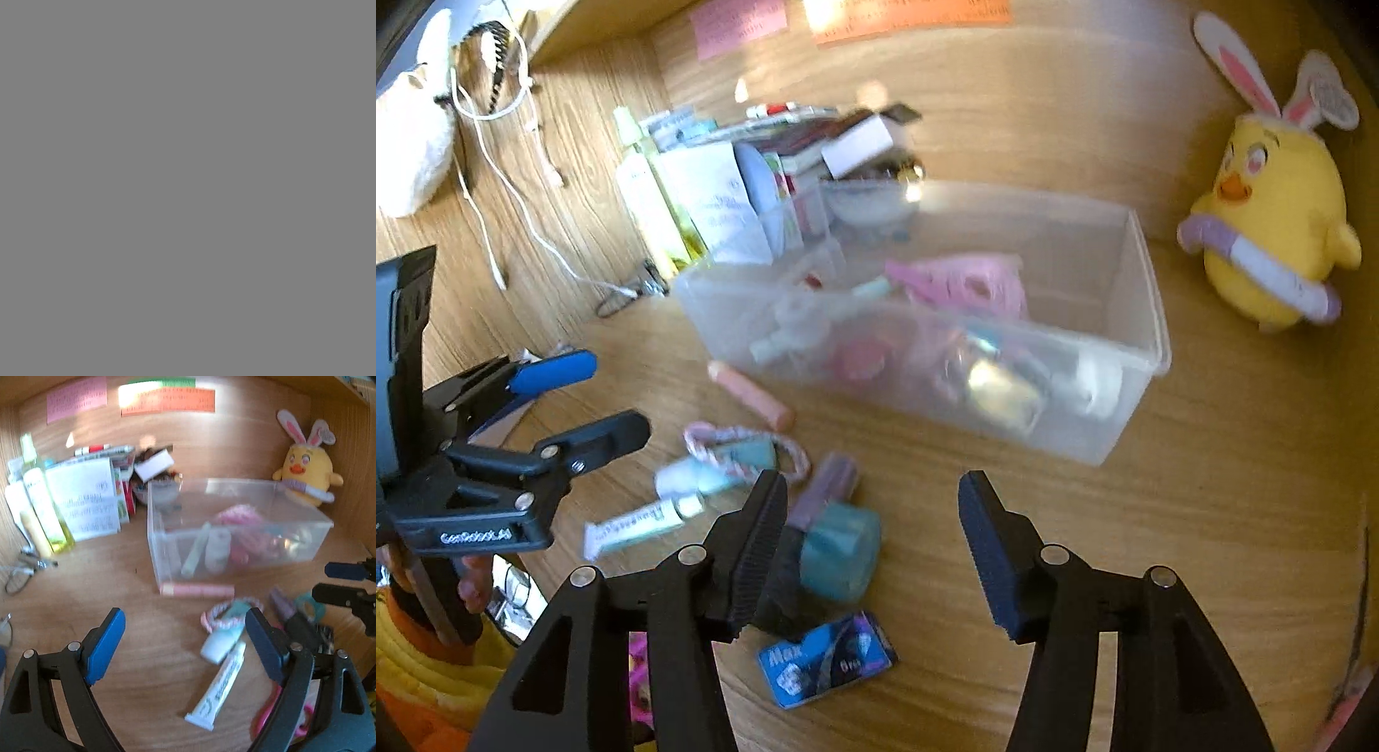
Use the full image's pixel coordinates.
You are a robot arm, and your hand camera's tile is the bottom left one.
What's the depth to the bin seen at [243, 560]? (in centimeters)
approx. 21.0cm
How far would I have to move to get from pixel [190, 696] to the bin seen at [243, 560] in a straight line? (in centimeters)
approx. 16.1cm
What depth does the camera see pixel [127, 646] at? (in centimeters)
approx. 15.4cm
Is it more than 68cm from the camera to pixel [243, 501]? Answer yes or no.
no
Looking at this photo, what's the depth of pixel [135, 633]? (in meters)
approx. 0.165m
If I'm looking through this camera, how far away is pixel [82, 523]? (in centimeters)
approx. 27.1cm
